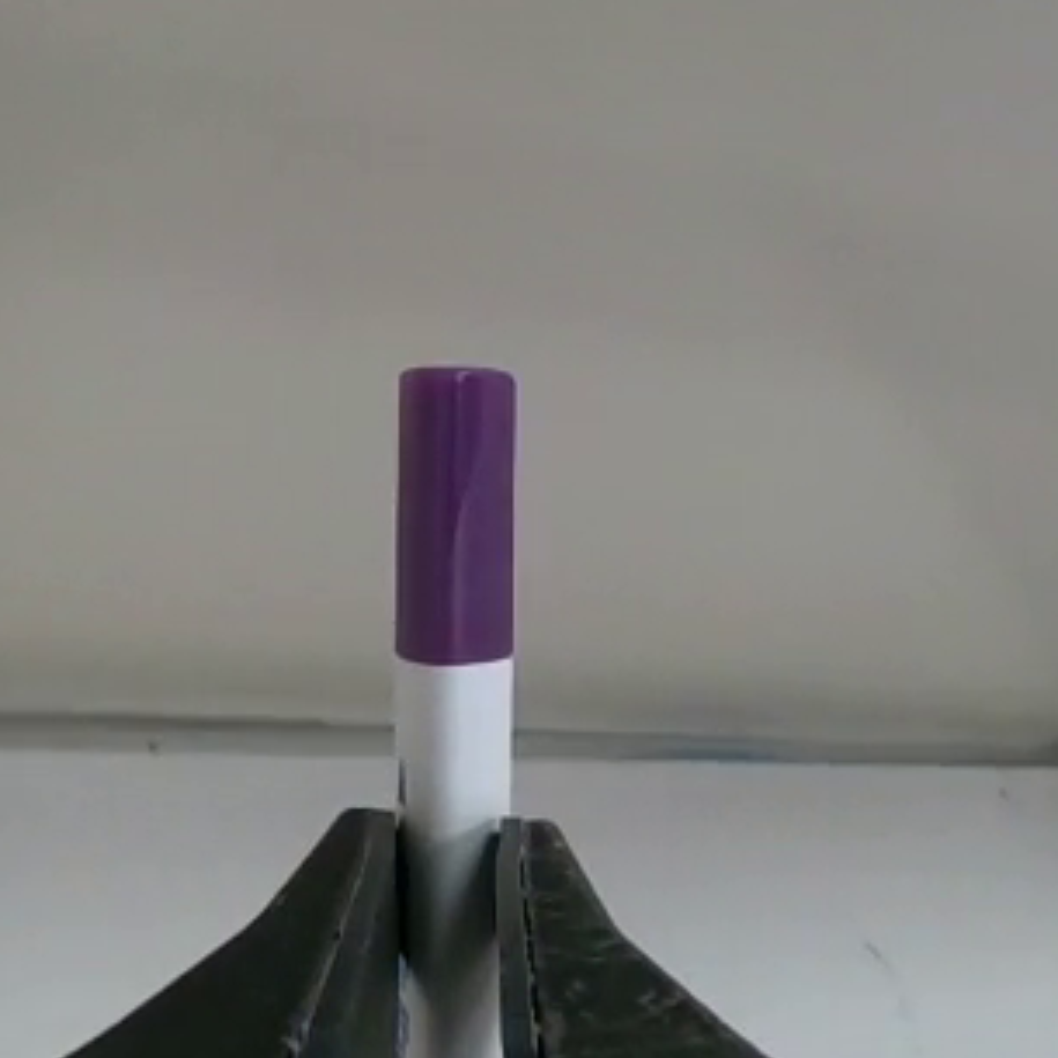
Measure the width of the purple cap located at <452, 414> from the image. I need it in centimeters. around 1.2 cm
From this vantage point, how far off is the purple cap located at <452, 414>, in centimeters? around 13.6 cm
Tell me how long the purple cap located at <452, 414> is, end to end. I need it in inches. around 1.2 in
